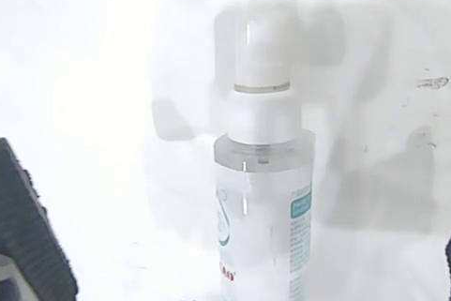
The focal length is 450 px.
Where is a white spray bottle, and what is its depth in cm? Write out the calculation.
Location: (266, 152)
Endpoints: (216, 181), (310, 181)
Apparent size = 310 - 216 = 94 px
Physical size ≈ 3.6 cm
Distance = focal length × physical size / apparent size = 450 × 3.6 / 94 = 17.2 cm
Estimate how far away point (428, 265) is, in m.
0.217
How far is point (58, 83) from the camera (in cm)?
18.8
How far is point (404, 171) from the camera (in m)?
0.201
